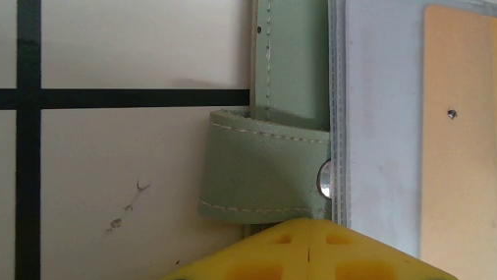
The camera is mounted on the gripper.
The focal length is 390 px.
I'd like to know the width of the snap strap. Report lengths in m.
Probably around 0.026m.
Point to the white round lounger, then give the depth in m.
I don't see the white round lounger anywhere in the frame.
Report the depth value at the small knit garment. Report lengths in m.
There isn't a small knit garment in this view.
